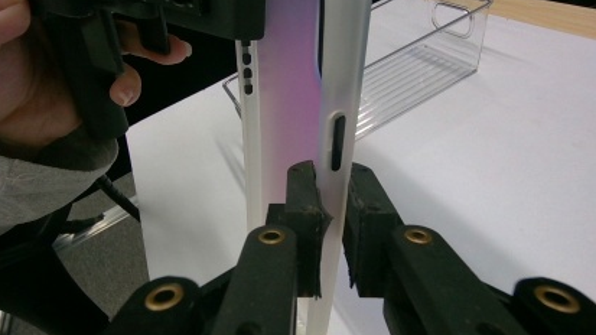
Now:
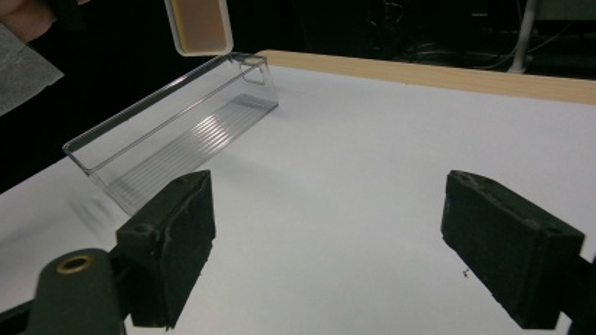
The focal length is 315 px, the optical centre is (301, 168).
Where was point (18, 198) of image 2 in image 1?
[170, 121]
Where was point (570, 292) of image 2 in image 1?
on the gripper
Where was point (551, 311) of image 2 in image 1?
on the gripper
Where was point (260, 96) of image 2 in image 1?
[450, 52]
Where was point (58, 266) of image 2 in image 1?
on the gripper
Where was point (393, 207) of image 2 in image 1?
out of view
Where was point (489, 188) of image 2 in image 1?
on the gripper
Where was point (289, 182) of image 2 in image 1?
[499, 197]
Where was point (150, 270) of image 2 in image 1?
on the gripper
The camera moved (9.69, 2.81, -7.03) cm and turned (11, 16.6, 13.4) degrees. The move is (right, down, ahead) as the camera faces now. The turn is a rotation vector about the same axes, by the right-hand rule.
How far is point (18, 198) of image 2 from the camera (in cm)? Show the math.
Match in image 1: (170, 121)
Lens distortion: small
With the camera's turn undone = (170, 121) rotated by (-11, -16.6, -13.4) degrees = (43, 228)
Shift in y = 228 - 198 = 30 px
Pixels from centre = 228 - 168 = 60 px
Depth = (focal length * move down - pixels from centre * move ahead) / shift = (315 * 2.81 - 60 * (-7.03)) / 30 = (885.15 - (-421.8)) / 30 = 1306.95 / 30 = 43.6 cm
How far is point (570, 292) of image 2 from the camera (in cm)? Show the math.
Match in image 1: it moves with the camera, so can't triangulate
Depth ~ 6.2 cm
